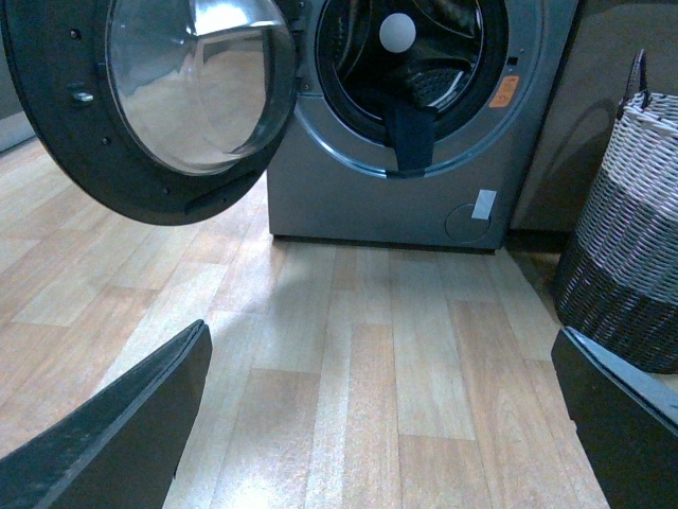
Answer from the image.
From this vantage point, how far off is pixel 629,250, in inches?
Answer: Around 29.6 in.
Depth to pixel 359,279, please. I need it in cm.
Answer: 101.6 cm or so.
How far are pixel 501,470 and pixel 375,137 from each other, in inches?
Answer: Roughly 26.8 in in a straight line.
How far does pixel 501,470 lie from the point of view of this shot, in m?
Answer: I'd estimate 0.638 m.
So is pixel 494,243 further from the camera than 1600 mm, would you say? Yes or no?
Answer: No.
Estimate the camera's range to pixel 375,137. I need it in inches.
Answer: Roughly 36.7 in.
